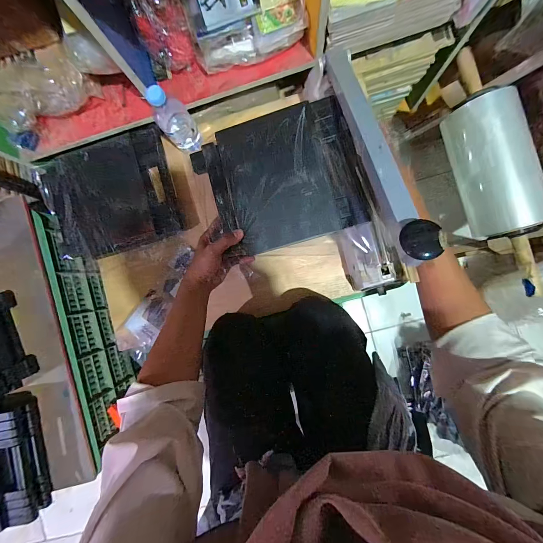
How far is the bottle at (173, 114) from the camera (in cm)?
45.0
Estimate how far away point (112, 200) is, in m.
0.505
